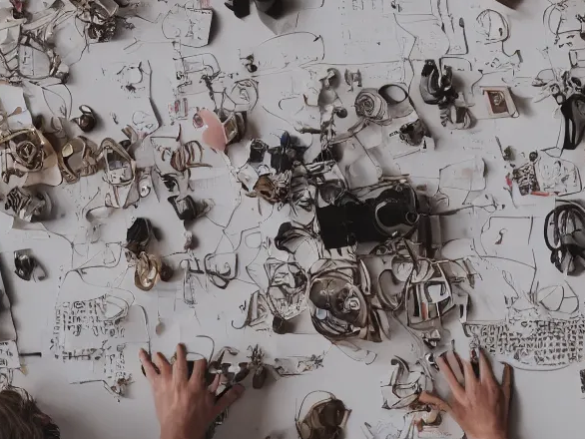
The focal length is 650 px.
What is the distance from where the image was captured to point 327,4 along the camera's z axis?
1.81 metres

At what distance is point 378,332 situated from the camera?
1.78 meters

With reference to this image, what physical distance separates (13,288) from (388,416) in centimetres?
109

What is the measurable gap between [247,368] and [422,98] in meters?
0.88

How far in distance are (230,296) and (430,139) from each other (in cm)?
70

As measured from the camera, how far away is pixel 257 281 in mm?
1803

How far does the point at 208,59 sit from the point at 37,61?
48cm

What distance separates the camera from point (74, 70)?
181cm

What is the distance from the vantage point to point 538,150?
1789 millimetres

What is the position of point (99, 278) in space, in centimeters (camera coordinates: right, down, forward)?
(-54, 16, 181)

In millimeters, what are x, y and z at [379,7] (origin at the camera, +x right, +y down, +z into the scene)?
(245, -596, 1805)

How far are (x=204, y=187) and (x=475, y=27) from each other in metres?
0.88

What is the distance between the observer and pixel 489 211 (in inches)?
70.5

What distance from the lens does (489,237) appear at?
179 cm

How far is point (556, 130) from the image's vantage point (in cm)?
179

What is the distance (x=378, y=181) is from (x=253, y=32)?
55 cm

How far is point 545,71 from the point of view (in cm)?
179

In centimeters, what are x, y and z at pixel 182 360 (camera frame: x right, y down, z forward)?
(-30, 38, 178)
